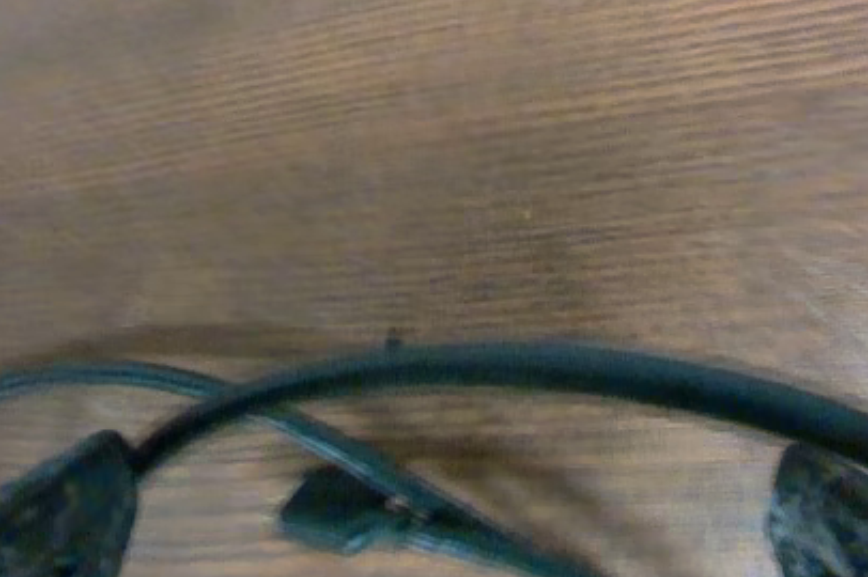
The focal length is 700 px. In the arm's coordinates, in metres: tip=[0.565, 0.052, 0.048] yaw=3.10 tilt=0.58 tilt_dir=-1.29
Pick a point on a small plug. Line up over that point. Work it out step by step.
Small plug: pixel (349, 511)
Where the gripper would land: (509, 425)
Gap right in the image ≈ -0.035 m
Gap up in the image ≈ -0.018 m
Image right, in the arm's axes = (cos(yaw), sin(yaw)) = (cos(3.10), sin(3.10)) = (-0.999, 0.042)
Image up, in the arm's axes = (-sin(yaw), cos(yaw)) = (-0.042, -0.999)
Move = gap right × image right + gap up × image up = -0.035 × (-0.999, 0.042) + (-0.018) × (-0.042, -0.999) = (0.036, 0.017) m
Goal = tip + move = (0.565, 0.052) + (0.036, 0.017) = (0.601, 0.069) m
Distance to move = √(0.036² + 0.017²) = 0.040 m
Lined up to begin with (within 0.02 m)? 0.040 ≥ 0.02, so no
